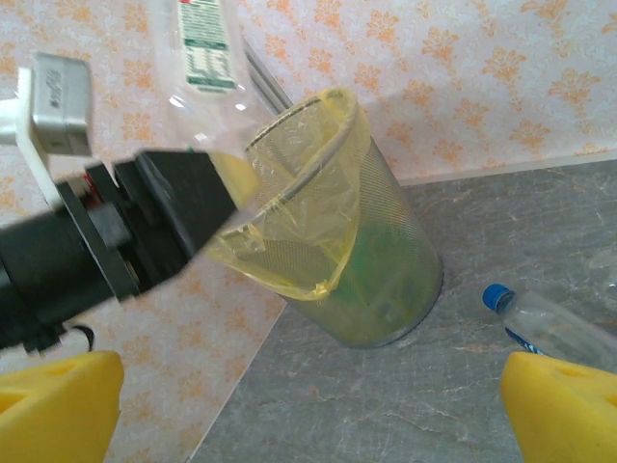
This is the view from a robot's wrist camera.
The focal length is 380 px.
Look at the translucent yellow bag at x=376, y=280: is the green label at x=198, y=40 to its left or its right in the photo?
left
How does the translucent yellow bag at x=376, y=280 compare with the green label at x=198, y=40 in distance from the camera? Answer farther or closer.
farther
